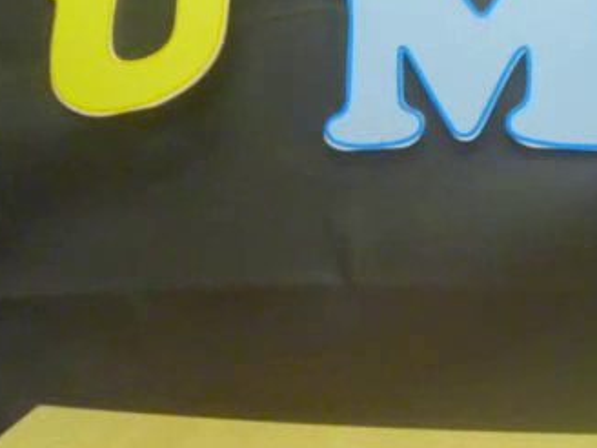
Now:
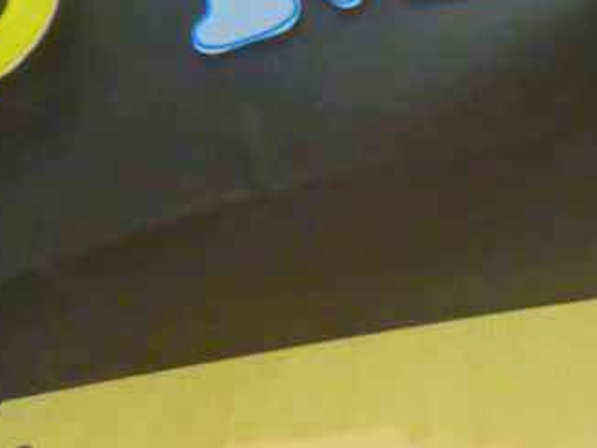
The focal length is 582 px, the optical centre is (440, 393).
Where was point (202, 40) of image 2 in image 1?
[333, 135]
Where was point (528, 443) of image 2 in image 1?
out of view
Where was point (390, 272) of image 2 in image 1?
[437, 377]
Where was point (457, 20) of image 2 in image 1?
[546, 175]
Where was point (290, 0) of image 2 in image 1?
[416, 121]
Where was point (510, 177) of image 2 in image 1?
[558, 317]
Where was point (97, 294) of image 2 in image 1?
[169, 334]
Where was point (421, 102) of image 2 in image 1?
[503, 241]
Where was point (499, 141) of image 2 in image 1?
[557, 285]
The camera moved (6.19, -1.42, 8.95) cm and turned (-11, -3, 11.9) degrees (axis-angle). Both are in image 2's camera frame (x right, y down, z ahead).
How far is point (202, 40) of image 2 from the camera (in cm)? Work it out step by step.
Same point in image 1: (333, 135)
Lens distortion: too large to triangulate
Estimated depth ≈ 41.2 cm
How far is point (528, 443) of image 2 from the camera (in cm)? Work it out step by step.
Same point in image 1: out of view, so can't triangulate
Estimated depth ≈ 41.4 cm
